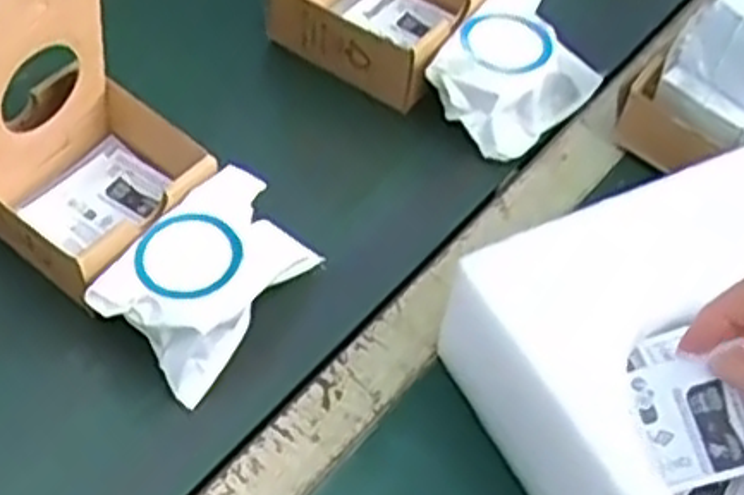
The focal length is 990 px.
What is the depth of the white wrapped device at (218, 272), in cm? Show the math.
Edge pixels: (104, 318), (253, 173)
Actual span ≈ 10.8 cm
Span in pixels = √((253 − 104)² + (318 − 173)²) = 208 px
Depth = focal length × actual span ÷ span in pixels = 990 × 10.8 ÷ 208 = 51.4 cm
